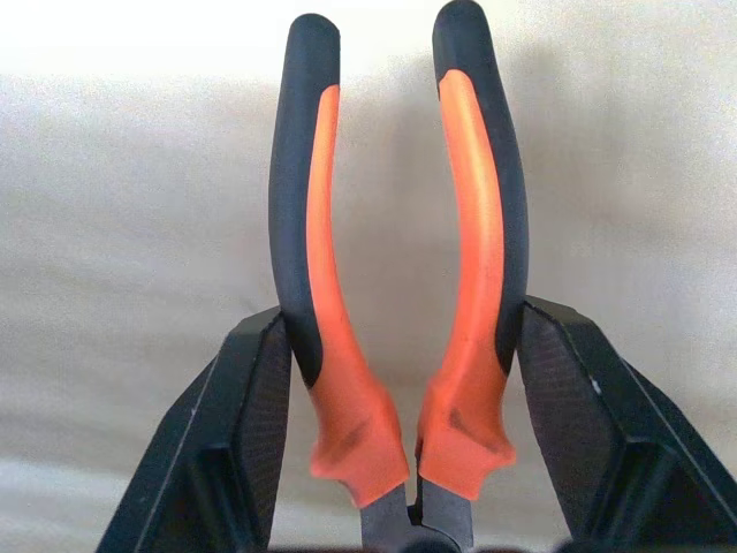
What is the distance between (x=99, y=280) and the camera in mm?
144

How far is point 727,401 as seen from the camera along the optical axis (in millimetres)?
136

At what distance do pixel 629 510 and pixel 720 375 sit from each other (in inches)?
3.94

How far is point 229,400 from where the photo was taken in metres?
0.067

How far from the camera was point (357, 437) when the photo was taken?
87mm

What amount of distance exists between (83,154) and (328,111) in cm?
10.0

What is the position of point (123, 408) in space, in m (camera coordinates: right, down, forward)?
(-0.076, 0.042, 0.142)

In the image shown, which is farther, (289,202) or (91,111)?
(91,111)

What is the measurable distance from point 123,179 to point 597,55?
156mm

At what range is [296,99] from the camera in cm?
8.8

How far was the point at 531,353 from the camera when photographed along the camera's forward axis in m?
0.088

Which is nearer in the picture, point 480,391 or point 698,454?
point 698,454

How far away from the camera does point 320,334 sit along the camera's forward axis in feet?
0.280

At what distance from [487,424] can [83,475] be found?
13.0 cm

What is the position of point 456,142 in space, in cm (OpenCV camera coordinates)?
(1.9, -2.7, 9.1)

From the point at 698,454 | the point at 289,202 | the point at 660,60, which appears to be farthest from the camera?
the point at 660,60

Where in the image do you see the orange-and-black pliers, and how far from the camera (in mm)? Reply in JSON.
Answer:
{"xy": [471, 209], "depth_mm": 88}

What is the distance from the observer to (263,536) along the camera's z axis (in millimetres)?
70
